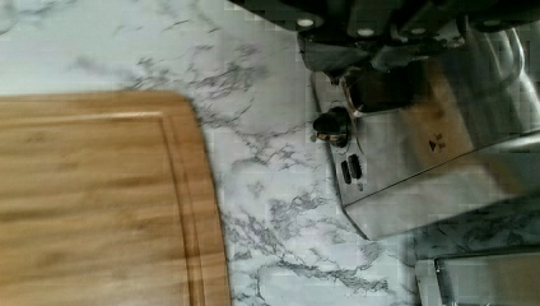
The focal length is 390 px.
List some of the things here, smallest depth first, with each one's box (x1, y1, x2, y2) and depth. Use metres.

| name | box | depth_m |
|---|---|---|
| stainless steel toaster | [312, 23, 540, 240] | 0.170 |
| wooden cutting board | [0, 92, 231, 306] | 0.264 |

